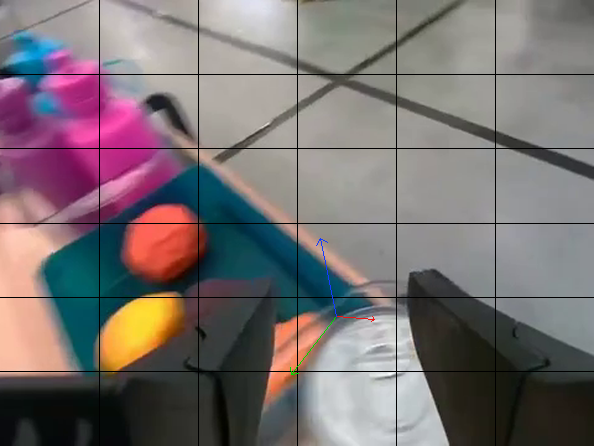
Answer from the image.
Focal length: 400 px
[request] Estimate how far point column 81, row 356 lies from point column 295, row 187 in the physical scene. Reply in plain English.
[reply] The segment joining point column 295, row 187 and point column 81, row 356 has a length of 1419 mm.
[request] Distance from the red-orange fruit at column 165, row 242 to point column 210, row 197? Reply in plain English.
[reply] distance from point column 210, row 197 to the red-orange fruit at column 165, row 242 is roughly 90 mm
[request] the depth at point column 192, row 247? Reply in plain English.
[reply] The range from the camera to point column 192, row 247 is 382 mm.
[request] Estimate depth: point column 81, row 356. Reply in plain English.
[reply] Point column 81, row 356 is at a depth of 318 mm.
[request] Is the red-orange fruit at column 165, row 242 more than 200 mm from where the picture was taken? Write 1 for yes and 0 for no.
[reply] 1
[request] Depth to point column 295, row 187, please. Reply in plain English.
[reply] The distance between the lens and point column 295, row 187 is 1705 mm.
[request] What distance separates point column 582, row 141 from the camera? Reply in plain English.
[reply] The range from the camera to point column 582, row 141 is 1553 mm.
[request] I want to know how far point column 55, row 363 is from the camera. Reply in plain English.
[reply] Seen from the camera, point column 55, row 363 lies at a depth of 376 mm.
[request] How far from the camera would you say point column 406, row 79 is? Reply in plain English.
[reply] In this image, the depth of point column 406, row 79 is roughly 2077 mm.
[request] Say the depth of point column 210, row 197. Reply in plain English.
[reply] The distance from the camera to point column 210, row 197 comes out to 441 mm.
